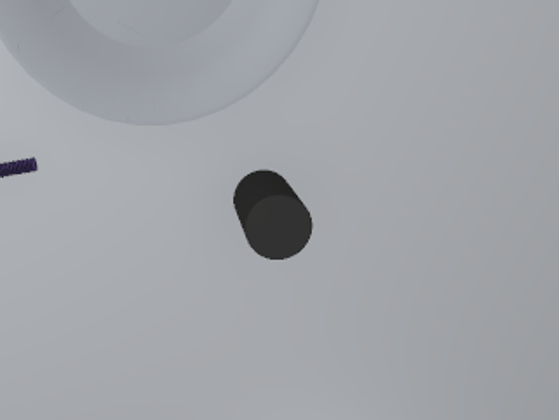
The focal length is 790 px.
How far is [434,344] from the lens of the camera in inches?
18.86

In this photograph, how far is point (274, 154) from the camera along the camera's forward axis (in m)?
0.438

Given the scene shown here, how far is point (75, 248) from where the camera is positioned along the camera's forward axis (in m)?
0.434

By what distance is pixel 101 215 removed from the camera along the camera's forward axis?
0.432 metres

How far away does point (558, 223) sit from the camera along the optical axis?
0.472 metres

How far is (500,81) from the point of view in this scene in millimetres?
447

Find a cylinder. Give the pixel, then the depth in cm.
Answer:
(272, 215), 38.0 cm

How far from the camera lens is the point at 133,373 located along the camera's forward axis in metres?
0.457
